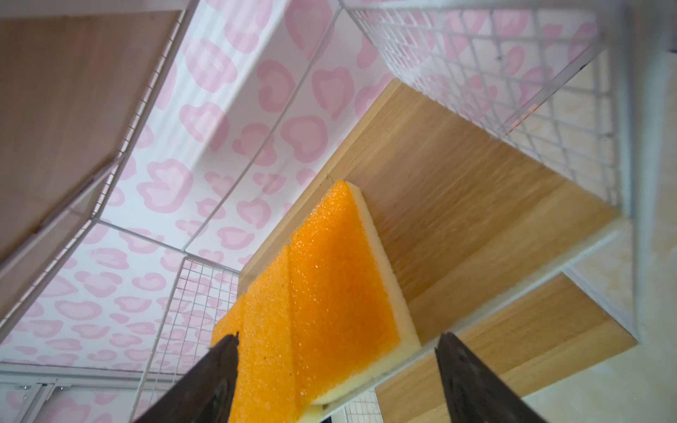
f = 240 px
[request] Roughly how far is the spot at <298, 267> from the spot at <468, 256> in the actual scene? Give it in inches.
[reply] Close to 4.4 in.
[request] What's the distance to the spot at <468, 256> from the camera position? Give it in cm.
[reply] Looks like 10.7 cm.
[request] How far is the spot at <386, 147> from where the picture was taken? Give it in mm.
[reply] The camera is 184 mm from the spot at <386, 147>.
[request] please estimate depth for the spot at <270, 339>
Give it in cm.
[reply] Somewhere near 16.4 cm.
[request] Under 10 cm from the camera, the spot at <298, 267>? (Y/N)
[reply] N
